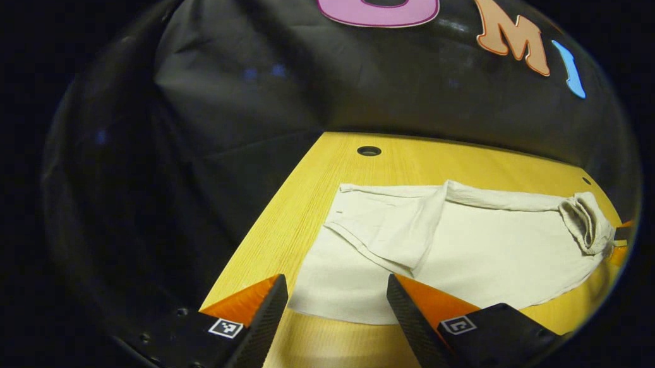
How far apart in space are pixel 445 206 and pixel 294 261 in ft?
0.73

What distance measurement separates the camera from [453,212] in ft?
0.80

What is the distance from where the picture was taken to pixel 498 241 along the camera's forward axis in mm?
183

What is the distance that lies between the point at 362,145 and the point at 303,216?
0.921 feet

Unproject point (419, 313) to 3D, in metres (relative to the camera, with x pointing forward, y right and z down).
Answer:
(0.079, 0.049, 0.079)

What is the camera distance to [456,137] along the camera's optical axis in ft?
1.52

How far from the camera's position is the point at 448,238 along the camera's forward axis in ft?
0.68

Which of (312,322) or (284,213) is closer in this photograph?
(312,322)

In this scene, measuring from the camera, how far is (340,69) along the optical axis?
410mm

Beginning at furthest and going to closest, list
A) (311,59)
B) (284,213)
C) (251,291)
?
(311,59) > (284,213) > (251,291)

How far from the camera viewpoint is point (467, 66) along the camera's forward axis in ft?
1.04

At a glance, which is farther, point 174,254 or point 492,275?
point 174,254

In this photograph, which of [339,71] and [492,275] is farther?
[339,71]

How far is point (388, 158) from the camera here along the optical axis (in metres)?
0.41

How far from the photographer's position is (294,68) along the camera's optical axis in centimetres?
40.9

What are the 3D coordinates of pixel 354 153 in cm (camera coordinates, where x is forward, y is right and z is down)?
(44.1, 5.8, -7.7)

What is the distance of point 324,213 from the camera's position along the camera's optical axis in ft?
0.91

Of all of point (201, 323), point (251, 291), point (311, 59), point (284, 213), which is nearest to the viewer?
point (201, 323)

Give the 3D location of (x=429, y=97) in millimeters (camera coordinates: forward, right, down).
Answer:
(412, 247, -247)

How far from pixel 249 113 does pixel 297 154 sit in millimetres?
190

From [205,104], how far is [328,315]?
561 millimetres

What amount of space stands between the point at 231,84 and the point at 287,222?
1.353 feet

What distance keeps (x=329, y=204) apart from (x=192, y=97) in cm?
47.4
